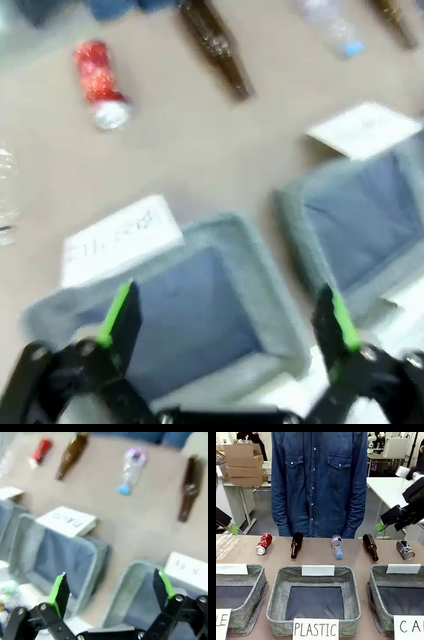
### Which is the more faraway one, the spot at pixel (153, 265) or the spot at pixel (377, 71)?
The spot at pixel (377, 71)

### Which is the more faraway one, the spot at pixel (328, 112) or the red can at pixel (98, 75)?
The spot at pixel (328, 112)

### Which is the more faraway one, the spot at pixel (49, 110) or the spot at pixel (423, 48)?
The spot at pixel (423, 48)

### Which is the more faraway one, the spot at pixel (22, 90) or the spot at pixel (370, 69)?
The spot at pixel (370, 69)

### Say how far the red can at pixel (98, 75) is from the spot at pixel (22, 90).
13.4 cm

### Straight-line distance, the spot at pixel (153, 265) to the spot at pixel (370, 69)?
52.2 cm

